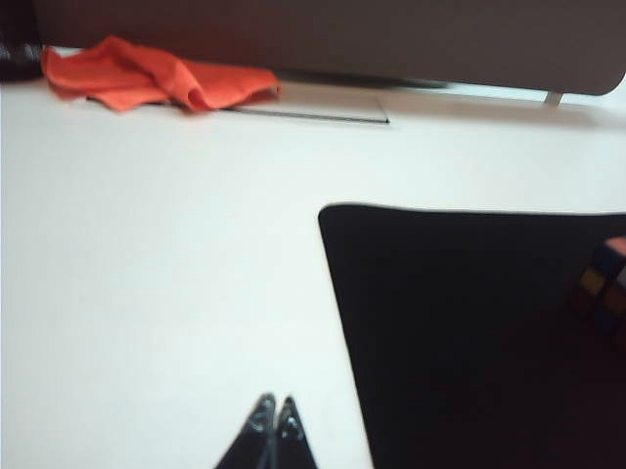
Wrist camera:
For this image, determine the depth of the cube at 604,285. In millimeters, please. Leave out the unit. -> 299
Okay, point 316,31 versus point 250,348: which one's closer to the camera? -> point 250,348
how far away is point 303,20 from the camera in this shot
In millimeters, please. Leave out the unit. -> 604
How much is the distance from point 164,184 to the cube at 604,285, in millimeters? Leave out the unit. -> 356
